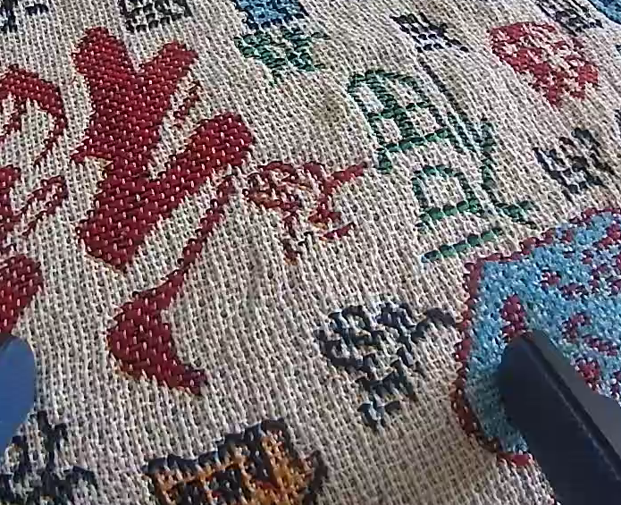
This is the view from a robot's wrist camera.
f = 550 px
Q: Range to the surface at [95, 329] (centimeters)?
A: It's 11.6 cm away.
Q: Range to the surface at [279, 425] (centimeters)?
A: It's 10.9 cm away.
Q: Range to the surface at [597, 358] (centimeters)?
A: It's 11.7 cm away.
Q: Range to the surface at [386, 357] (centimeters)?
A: It's 11.8 cm away.
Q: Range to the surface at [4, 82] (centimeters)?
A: It's 15.0 cm away.
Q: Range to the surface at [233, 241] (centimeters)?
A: It's 12.8 cm away.
